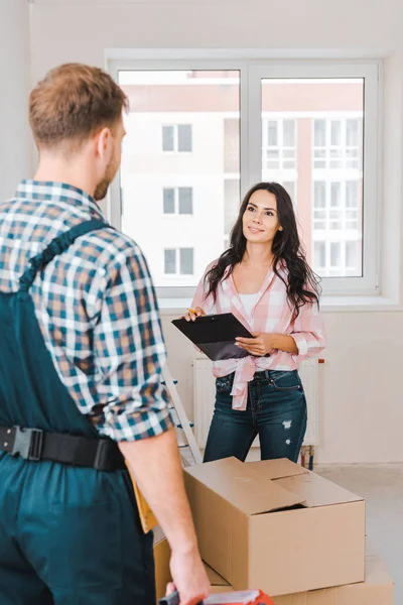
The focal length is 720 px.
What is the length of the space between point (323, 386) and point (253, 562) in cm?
233

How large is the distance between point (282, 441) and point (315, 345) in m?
0.32

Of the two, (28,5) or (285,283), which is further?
(28,5)

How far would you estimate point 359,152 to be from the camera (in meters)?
3.98

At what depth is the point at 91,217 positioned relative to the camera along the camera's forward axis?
3.49ft

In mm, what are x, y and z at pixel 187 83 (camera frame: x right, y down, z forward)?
(-74, -1185, 3875)

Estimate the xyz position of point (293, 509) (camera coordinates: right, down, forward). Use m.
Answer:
(0.20, 0.46, 1.59)

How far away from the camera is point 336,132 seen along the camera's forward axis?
13.0ft

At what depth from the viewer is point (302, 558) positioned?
1593mm

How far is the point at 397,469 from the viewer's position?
3826mm

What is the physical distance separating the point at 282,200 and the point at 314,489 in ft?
3.48

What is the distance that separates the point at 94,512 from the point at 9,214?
0.46 m

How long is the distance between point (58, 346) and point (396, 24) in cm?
324

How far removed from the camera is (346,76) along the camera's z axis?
3904 millimetres

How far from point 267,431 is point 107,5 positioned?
2.38 metres

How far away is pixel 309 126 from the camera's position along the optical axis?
3920mm

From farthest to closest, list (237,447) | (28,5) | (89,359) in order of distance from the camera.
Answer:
(28,5), (237,447), (89,359)

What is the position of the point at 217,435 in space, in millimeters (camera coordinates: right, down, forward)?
(49, 420, 2270)

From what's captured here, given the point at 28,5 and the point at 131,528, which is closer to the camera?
the point at 131,528

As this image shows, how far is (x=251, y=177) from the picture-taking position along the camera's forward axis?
3.91 meters

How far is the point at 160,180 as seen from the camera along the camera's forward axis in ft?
12.9

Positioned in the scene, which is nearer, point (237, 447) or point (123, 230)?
point (237, 447)

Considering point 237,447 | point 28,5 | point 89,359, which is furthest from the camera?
point 28,5
